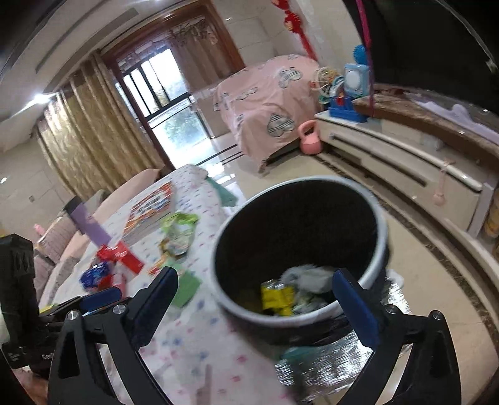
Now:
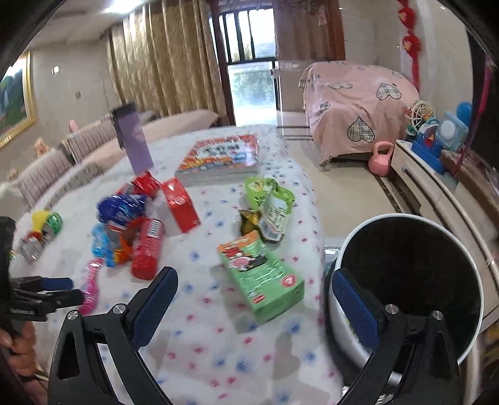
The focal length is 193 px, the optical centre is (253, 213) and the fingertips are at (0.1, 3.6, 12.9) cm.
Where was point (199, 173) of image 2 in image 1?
[136, 230]
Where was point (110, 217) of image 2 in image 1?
[90, 285]
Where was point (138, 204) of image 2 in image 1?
[103, 268]
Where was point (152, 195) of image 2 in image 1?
[113, 260]
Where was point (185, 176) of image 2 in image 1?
[128, 237]
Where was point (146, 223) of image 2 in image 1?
[112, 278]
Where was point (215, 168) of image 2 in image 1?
[146, 221]
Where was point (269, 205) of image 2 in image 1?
[174, 232]
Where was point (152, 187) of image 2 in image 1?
[110, 254]
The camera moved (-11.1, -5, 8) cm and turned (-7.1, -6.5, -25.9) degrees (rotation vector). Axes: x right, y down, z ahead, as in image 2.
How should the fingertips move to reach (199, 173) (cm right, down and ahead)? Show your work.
Match in image 1: (136, 230)
Lens distortion: too large to triangulate
Estimated depth ≈ 33.3 cm
Right of the camera ≈ -9.9 cm
Down from the camera ≈ -7.4 cm
Offset = (right, down, depth) − fingertips = (-9.9, -7.4, 33.3) − (0.1, 3.6, 12.9) = (-10.0, -11.0, 20.4) cm
Would closing now pinch that exact spot? no
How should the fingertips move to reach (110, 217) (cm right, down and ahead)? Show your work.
Match in image 1: (90, 285)
Lens distortion: too large to triangulate
Estimated depth ≈ 24.8 cm
Right of the camera ≈ -23.1 cm
Down from the camera ≈ 0.6 cm
Offset = (right, down, depth) − fingertips = (-23.1, 0.6, 24.8) − (0.1, 3.6, 12.9) = (-23.2, -3.0, 11.9) cm
Would closing now pinch that exact spot? no
